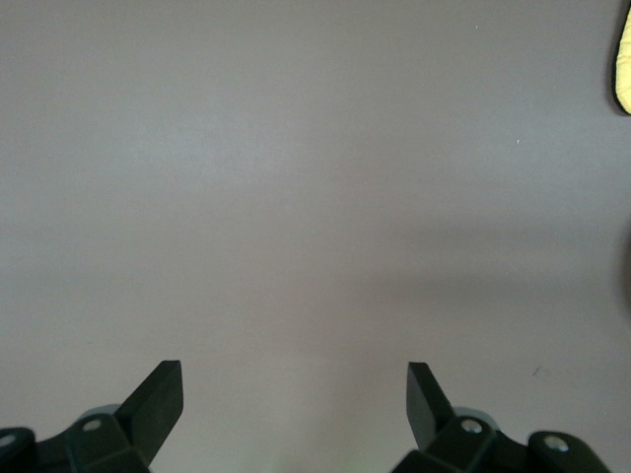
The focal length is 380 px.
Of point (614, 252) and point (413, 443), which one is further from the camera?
point (413, 443)

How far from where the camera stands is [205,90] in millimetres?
592

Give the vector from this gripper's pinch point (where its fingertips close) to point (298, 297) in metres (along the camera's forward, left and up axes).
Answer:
(0.471, 0.023, -0.031)

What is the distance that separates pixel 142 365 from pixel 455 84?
2.276 feet

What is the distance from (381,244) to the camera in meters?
0.62

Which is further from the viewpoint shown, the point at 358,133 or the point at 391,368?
the point at 391,368

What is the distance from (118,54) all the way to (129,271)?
1.134 feet

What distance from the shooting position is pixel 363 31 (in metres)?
0.57

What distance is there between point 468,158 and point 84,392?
0.77 meters

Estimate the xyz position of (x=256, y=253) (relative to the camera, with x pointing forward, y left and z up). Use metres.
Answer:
(0.627, 0.101, -0.021)

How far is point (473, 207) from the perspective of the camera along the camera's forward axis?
601 millimetres

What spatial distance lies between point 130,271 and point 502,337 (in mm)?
631

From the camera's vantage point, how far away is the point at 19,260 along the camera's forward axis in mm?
647

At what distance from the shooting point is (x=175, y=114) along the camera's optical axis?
1.966 feet

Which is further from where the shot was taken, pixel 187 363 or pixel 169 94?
pixel 187 363

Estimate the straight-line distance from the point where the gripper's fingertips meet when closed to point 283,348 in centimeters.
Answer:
50.2

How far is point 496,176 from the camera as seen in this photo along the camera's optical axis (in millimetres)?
592

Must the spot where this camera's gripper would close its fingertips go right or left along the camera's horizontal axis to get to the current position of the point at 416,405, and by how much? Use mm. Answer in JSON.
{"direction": "right", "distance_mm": 47}

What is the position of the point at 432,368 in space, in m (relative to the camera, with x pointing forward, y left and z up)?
(0.643, -0.192, -0.215)

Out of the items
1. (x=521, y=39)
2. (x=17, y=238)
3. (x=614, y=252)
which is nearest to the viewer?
(x=521, y=39)

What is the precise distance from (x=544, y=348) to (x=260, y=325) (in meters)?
0.47

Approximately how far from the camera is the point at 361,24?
0.57 m

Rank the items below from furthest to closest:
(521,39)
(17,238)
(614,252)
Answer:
(17,238)
(614,252)
(521,39)

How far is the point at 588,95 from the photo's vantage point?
56.8 cm

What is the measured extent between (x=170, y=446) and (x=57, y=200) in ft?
1.55

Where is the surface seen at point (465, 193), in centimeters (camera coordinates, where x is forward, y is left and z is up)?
(59.8, -23.1, 7.4)

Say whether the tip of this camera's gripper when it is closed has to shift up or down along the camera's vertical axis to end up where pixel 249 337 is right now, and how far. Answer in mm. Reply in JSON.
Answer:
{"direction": "down", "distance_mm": 102}
